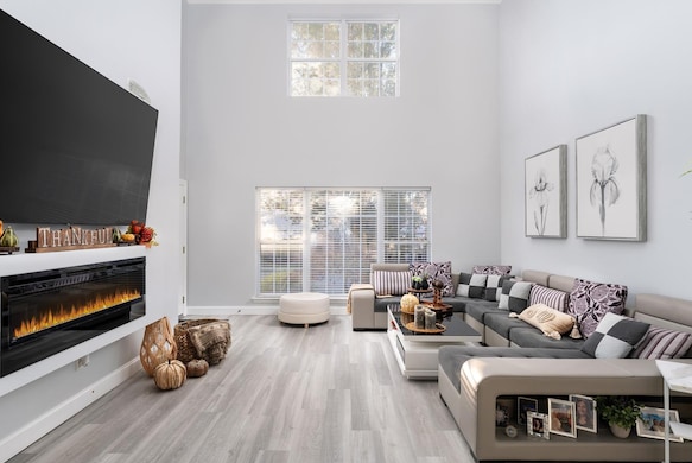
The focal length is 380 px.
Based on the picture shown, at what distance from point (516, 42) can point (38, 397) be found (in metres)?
6.57

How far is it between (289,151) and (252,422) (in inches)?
169

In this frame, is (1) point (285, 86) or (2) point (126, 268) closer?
(2) point (126, 268)

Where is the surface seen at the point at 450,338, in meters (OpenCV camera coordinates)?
(0.92, 0.95, 3.37)

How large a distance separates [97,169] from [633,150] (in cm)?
431

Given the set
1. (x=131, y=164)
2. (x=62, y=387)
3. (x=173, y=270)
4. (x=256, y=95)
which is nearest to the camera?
(x=62, y=387)

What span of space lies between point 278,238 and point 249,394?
3.31m

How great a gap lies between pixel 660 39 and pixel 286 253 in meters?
5.02

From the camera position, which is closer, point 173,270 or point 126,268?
point 126,268

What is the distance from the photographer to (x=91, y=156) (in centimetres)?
276

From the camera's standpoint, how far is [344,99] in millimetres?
6033

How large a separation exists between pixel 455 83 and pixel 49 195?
5561 millimetres

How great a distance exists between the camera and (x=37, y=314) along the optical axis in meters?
2.23

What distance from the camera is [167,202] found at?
4.00 m

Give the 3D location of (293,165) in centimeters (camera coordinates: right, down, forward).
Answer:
(-84, -106, 604)

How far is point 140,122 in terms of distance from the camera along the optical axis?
3330mm

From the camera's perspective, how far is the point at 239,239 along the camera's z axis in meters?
6.05

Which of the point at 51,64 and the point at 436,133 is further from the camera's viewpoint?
the point at 436,133

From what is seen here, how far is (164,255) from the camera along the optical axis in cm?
377

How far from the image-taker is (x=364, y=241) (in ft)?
20.2

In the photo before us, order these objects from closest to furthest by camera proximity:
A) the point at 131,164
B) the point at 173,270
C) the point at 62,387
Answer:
1. the point at 62,387
2. the point at 131,164
3. the point at 173,270

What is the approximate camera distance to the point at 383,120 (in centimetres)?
603

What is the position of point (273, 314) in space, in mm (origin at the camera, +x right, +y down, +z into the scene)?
(-1156, 1312, 6041)
